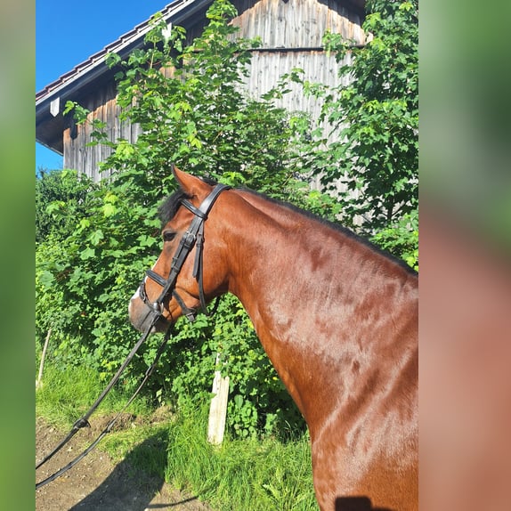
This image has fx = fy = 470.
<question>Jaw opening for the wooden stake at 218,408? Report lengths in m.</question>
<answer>about 0.079 metres</answer>
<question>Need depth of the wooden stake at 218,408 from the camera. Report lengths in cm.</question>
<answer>about 233.6 centimetres</answer>
